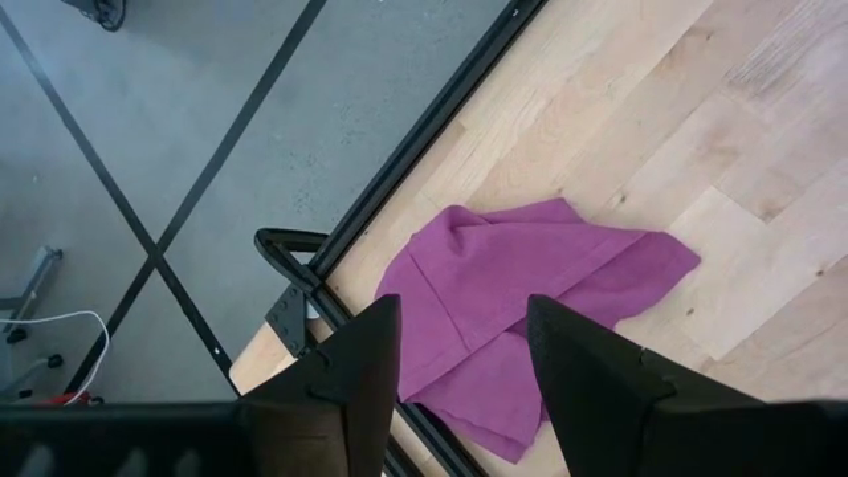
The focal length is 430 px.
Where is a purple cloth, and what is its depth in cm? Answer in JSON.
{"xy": [481, 259], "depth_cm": 36.3}
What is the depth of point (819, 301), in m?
0.30
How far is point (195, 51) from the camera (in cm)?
183.5
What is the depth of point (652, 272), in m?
0.33
